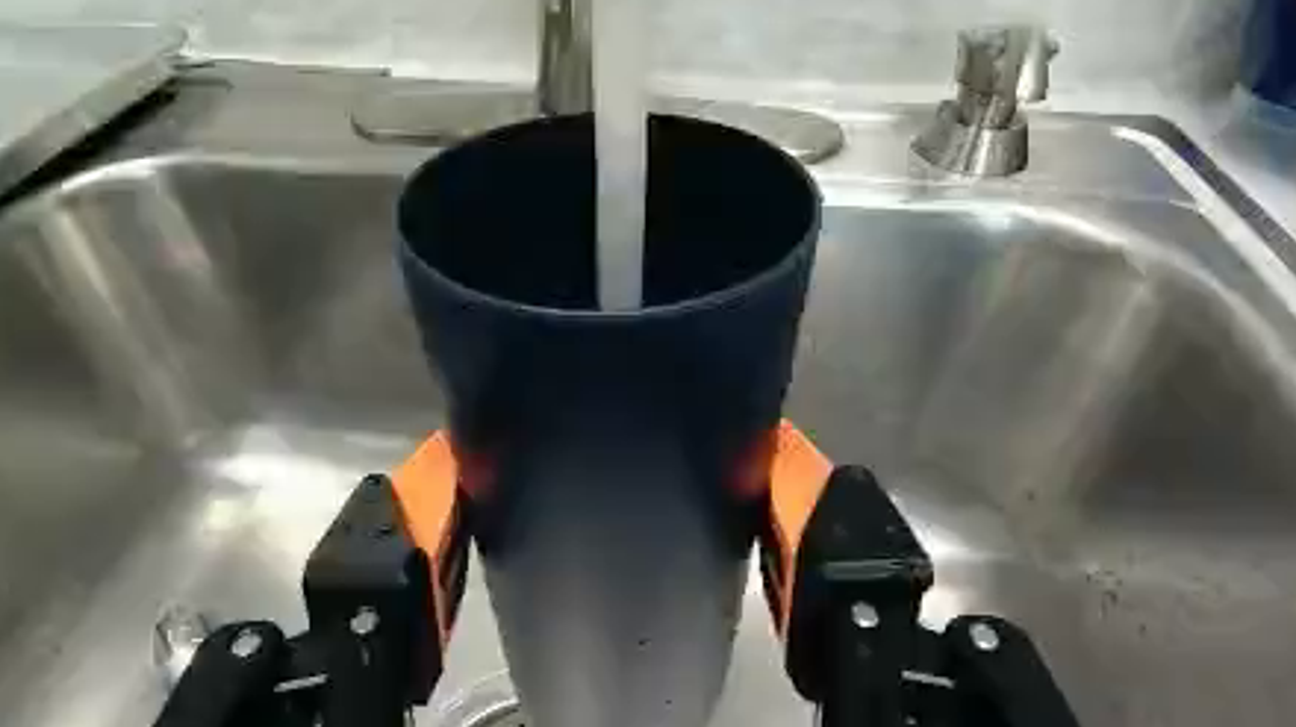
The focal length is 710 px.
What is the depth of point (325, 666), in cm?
11.8
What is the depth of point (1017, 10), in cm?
38.4
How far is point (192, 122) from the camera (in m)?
0.392
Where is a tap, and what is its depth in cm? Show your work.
Location: (1002, 69)
Opposite edges: (964, 173), (1007, 26)
Span in the image = √((1007 - 964)² + (173 - 26)²) = 153 px
Physical span ≈ 6.6 cm
Distance from the camera = focal length × physical span / span in the image = 710 × 6.6 / 153 = 30.6 cm
